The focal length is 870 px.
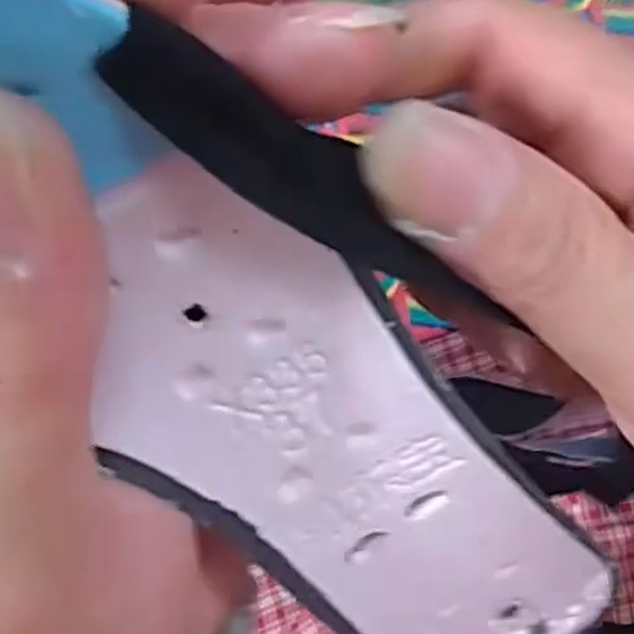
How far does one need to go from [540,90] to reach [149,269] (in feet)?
0.214

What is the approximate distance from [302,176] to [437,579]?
3.54 inches

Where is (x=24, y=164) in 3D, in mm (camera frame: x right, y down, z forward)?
(-30, -16, 94)

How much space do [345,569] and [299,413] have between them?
0.112 ft

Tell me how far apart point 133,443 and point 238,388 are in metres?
0.017

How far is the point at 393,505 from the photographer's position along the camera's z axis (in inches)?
5.96

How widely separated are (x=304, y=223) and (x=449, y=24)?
4.4 centimetres

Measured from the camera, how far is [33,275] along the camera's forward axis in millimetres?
101

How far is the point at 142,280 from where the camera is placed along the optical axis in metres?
0.124

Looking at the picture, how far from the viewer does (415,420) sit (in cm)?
14.1

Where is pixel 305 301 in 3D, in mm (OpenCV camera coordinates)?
(-1, -3, 129)

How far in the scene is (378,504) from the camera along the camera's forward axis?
151 millimetres

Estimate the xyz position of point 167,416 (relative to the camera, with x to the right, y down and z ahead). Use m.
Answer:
(-0.021, 0.014, 0.136)

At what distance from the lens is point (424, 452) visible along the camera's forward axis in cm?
14.6

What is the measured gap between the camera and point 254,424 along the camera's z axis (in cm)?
13.9

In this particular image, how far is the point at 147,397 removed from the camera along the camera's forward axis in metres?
0.133

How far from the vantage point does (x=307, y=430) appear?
0.462 feet
